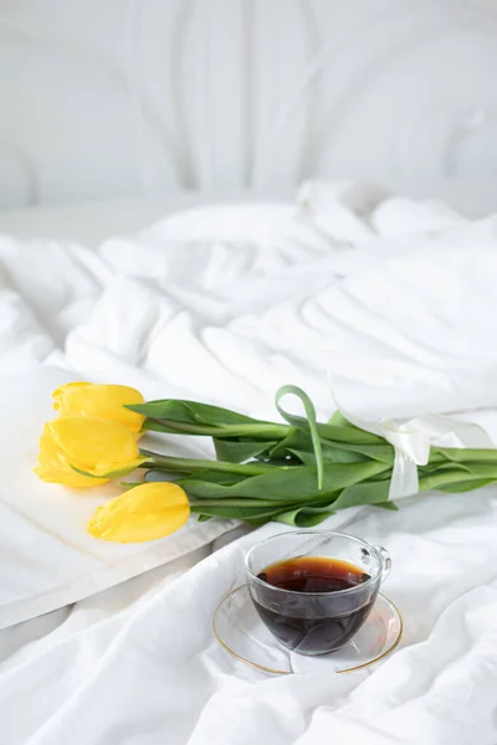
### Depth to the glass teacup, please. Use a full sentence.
The distance from the camera to the glass teacup is 99.4 cm.

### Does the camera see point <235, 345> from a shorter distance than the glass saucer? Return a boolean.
false

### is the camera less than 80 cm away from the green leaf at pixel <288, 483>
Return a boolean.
false

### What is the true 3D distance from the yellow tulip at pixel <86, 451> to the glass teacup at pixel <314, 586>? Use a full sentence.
A string stretched from the yellow tulip at pixel <86, 451> to the glass teacup at pixel <314, 586> would measure 20.6 cm.

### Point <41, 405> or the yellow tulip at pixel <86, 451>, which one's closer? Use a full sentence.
Checking the yellow tulip at pixel <86, 451> against point <41, 405>, the one with less depth is the yellow tulip at pixel <86, 451>.

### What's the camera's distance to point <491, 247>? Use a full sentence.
Measured from the camera, point <491, 247> is 152.1 cm away.

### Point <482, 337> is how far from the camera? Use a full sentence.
Relative to the camera, point <482, 337> sits at a depth of 142.7 cm.

